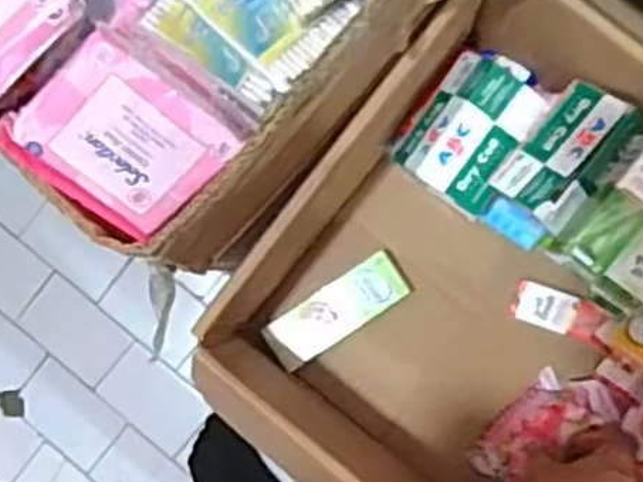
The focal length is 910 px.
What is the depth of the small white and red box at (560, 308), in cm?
72.5
